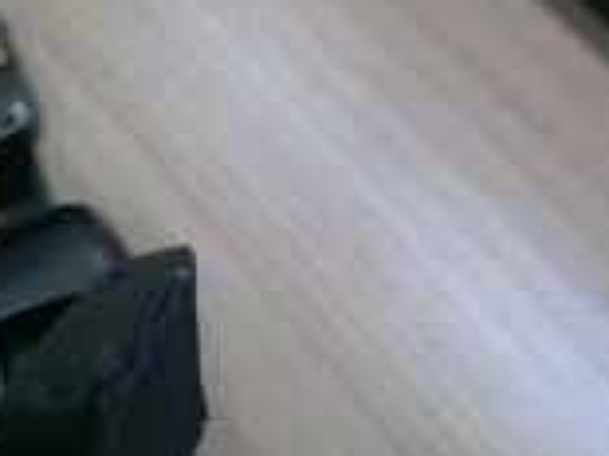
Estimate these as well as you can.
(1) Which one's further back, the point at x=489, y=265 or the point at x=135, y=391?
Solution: point at x=489, y=265
